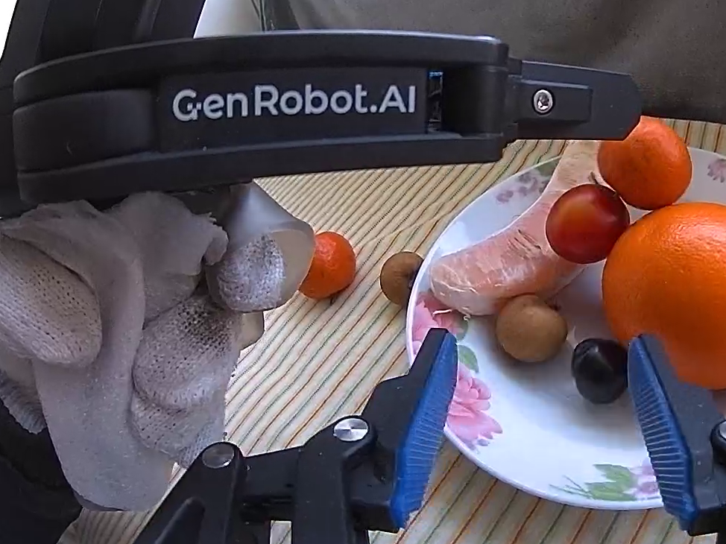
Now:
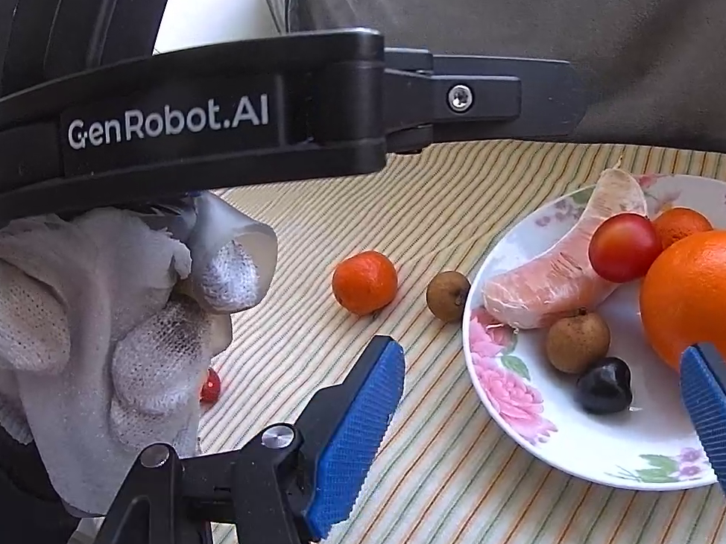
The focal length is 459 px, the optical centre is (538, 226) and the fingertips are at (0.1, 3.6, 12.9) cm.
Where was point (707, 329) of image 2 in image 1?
[673, 314]
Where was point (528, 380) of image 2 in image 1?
[476, 372]
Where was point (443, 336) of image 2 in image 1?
[397, 322]
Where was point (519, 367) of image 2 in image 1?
[467, 357]
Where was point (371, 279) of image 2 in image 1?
[325, 261]
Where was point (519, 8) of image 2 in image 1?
out of view
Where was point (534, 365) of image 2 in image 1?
[484, 355]
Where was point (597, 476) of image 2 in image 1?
[539, 488]
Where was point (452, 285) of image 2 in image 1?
[406, 266]
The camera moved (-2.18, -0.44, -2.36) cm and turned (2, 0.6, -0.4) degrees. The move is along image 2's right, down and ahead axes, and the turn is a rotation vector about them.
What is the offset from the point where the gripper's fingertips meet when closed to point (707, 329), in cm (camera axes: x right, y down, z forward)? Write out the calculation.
In image 1: (673, 314)
Lens distortion: too large to triangulate
Estimated depth ≈ 15.8 cm
Right of the camera ≈ 6.2 cm
Down from the camera ≈ 3.8 cm
From the fingertips = (right, down, depth) - fingertips = (6.2, 3.8, 15.8) - (0.1, 3.6, 12.9) = (6.1, 0.2, 2.9) cm
Between the fingers? no
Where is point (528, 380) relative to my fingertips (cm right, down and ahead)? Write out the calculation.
In image 1: (476, 372)
Lens distortion: small
With the camera's turn undone = (476, 372) rotated by (-2, -0.6, 0.4) degrees = (469, 390)
Shift in x = 469 - 528 = -59 px
Pixels from centre = 469 - 538 = -69 px
Depth = (focal length × move right - pixels from centre × move ahead) / shift = (459 × (-2.18) - (-69) × (-2.36)) / (-59) = (-1000.62 - 162.84) / (-59) = -1163.46 / (-59) = 19.7 cm
Right of the camera ≈ -0.4 cm
Down from the camera ≈ 6.9 cm
From the fingertips = (right, down, depth) - fingertips = (-0.4, 6.9, 19.7) - (0.1, 3.6, 12.9) = (-0.5, 3.3, 6.8) cm
Between the fingers? no
